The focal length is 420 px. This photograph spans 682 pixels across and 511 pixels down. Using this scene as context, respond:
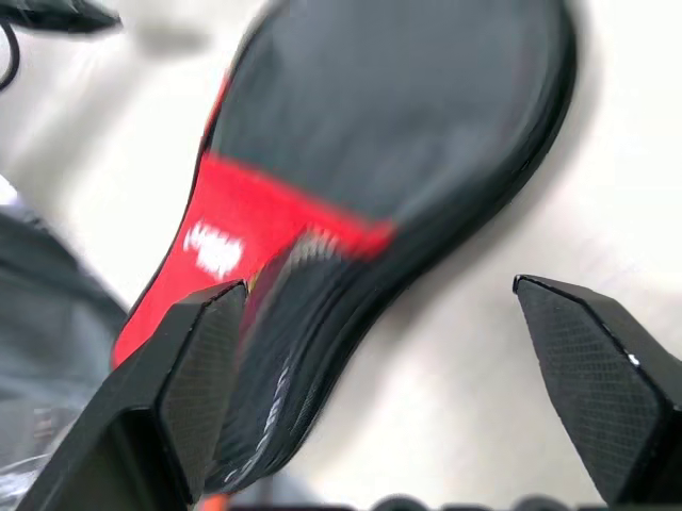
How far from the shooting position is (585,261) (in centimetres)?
14.9

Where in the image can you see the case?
(394, 138)

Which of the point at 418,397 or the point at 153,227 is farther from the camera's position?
the point at 153,227

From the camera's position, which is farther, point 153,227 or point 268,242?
point 153,227

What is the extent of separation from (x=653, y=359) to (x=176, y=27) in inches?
13.57

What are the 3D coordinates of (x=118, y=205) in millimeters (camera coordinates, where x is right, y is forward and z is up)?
(-139, 268, 31)

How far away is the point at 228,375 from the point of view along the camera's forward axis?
0.299ft

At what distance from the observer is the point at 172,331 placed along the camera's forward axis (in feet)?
0.23

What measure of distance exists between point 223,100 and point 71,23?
0.367ft

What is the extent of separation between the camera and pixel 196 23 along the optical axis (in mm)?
296

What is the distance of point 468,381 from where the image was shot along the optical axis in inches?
6.14

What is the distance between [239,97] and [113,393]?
197 millimetres

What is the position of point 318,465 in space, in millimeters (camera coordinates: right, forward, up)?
(-7, 164, -83)

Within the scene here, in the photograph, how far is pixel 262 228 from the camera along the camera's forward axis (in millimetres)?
185

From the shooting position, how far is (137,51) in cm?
31.3

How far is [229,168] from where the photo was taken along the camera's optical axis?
0.685 feet

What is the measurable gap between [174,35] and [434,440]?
31.2 centimetres

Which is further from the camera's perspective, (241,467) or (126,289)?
(126,289)
